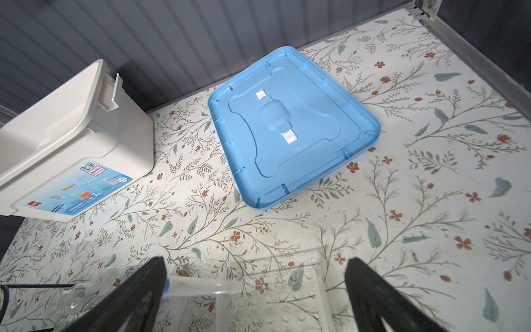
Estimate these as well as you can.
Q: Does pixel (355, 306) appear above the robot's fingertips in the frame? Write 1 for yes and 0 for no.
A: 0.
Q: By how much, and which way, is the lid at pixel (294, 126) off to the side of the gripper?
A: 0.077 m right.
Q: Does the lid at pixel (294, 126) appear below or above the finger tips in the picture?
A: Above.
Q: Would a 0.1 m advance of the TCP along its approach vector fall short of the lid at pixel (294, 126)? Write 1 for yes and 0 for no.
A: 1
